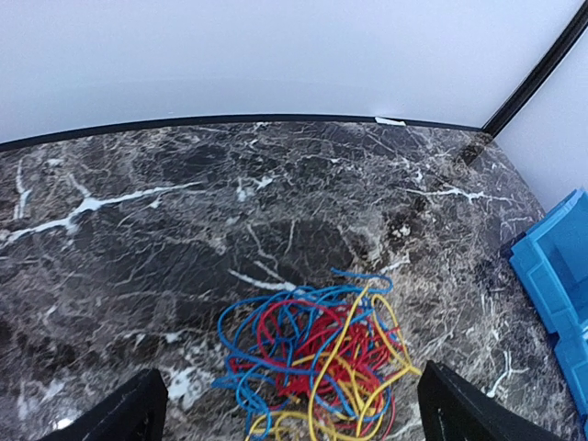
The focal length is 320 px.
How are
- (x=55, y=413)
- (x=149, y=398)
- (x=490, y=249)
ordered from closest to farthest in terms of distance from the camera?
(x=149, y=398) < (x=55, y=413) < (x=490, y=249)

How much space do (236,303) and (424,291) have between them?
18.4cm

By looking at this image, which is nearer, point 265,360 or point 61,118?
point 265,360

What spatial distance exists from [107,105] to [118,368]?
0.255 metres

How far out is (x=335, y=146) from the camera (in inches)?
14.34

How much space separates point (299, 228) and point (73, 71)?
0.266 metres

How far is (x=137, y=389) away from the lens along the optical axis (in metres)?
0.076

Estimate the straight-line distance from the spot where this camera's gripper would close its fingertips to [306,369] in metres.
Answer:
0.131

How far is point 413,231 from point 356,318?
0.437ft

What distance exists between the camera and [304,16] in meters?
0.281

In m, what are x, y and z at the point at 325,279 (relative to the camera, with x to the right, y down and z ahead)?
(0.033, 0.049, 0.261)

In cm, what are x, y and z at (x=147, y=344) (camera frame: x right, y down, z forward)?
(-9.4, 8.3, 18.9)

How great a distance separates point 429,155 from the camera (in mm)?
430

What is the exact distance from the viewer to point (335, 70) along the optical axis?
36.3cm

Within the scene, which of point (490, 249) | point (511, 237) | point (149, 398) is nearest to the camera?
point (149, 398)

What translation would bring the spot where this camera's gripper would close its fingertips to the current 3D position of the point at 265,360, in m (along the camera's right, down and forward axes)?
(-0.018, 0.044, 0.116)

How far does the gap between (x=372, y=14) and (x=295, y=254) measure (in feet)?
0.937

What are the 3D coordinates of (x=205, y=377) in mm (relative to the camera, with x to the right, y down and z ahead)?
(-54, 104, 190)

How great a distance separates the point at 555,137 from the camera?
0.508 meters

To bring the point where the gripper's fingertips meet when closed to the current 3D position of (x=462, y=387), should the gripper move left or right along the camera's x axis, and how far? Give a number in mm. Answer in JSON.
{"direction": "right", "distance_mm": 46}

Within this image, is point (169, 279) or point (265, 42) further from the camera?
point (265, 42)

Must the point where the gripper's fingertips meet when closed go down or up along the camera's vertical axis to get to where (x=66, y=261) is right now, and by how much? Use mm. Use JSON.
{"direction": "up", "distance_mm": 24}

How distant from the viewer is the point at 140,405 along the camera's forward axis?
7.1cm

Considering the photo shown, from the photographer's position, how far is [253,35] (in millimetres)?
282

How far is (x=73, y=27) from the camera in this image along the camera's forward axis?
0.635ft
